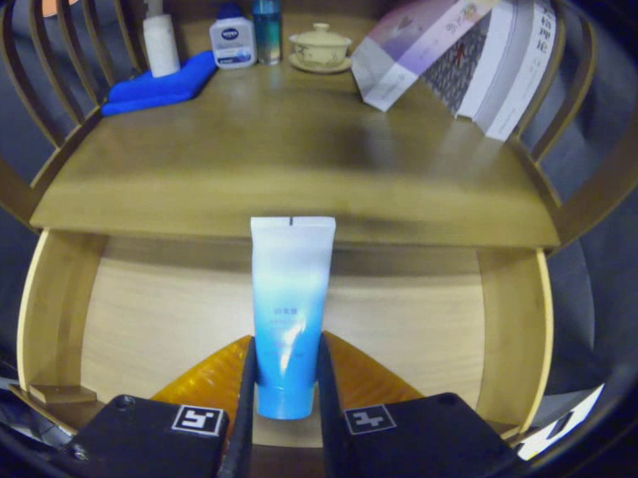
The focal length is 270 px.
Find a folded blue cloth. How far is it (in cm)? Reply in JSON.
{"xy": [159, 87], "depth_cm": 25.8}
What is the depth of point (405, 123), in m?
0.241
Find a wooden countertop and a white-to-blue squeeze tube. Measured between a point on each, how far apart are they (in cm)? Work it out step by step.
Wooden countertop: pixel (292, 160), depth ≈ 20.8 cm
White-to-blue squeeze tube: pixel (289, 311), depth ≈ 11.6 cm
Gap in the image plane ≈ 10.6 cm
Depth gap = 20.8 - 11.6 = 9.2 cm
Distance = √(gap in the image plane² + depth gap²) = √(10.6² + 9.2²) = 14.0 cm
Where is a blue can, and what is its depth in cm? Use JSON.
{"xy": [268, 30], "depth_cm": 27.0}
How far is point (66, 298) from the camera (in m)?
0.210
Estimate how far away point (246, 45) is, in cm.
28.1
